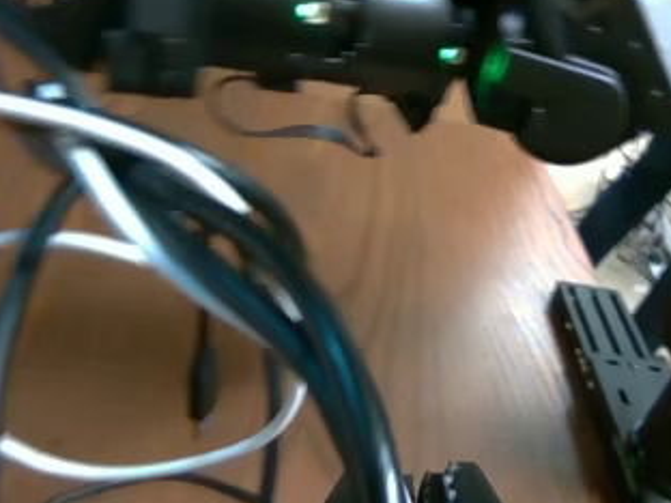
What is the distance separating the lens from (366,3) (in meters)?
0.242

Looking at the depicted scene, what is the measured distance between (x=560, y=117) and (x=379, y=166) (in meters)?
0.516

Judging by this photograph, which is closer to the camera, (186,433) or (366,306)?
(186,433)

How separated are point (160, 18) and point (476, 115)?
115 mm

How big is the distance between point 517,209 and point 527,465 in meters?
0.352

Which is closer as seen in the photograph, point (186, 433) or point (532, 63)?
point (532, 63)

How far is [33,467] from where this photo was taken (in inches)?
15.28

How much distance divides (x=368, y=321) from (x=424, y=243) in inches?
5.36

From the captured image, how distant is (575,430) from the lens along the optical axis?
479mm

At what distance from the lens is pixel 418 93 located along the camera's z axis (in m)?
0.270

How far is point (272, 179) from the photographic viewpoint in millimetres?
692

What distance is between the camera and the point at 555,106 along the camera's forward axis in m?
0.244

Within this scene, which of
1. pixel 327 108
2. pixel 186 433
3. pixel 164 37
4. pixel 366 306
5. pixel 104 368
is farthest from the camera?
pixel 327 108

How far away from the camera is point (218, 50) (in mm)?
239

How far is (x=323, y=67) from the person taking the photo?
25.2 cm

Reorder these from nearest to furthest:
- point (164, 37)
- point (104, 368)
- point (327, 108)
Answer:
point (164, 37) → point (104, 368) → point (327, 108)

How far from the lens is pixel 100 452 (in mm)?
404

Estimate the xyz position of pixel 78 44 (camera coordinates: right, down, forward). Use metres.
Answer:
(-0.080, -0.066, 0.231)

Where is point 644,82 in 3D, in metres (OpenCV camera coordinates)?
(0.114, -0.062, 0.247)

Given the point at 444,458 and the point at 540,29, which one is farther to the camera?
the point at 444,458

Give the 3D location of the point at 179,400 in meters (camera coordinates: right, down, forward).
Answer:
(-0.094, 0.092, 0.444)

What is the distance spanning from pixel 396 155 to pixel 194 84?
58.2 cm

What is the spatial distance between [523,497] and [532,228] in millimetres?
349
